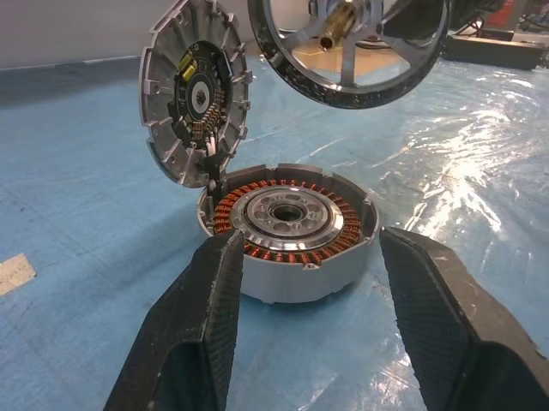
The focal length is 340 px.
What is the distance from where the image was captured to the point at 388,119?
40.8 centimetres

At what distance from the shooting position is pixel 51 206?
0.222 meters

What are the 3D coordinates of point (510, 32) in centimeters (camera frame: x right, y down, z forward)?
(58.7, -44.7, 83.8)

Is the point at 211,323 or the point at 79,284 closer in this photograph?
the point at 211,323

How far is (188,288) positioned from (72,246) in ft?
0.504

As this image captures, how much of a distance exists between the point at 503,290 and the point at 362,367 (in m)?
0.098

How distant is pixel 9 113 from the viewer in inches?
14.35

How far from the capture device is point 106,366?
0.132 metres

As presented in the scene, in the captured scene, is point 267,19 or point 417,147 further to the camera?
point 417,147

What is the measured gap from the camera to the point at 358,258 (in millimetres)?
158

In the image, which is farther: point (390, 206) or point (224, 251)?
point (390, 206)

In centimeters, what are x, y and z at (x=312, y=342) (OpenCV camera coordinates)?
(1.6, 5.8, 14.7)

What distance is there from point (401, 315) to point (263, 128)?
29.5cm

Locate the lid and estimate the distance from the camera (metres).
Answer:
(193, 95), 0.167 metres

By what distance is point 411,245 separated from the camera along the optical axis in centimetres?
8.4

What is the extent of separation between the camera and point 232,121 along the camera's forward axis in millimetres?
196

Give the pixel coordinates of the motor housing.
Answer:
(288, 226)

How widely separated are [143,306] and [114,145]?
0.667 ft

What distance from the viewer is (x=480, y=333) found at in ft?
0.198
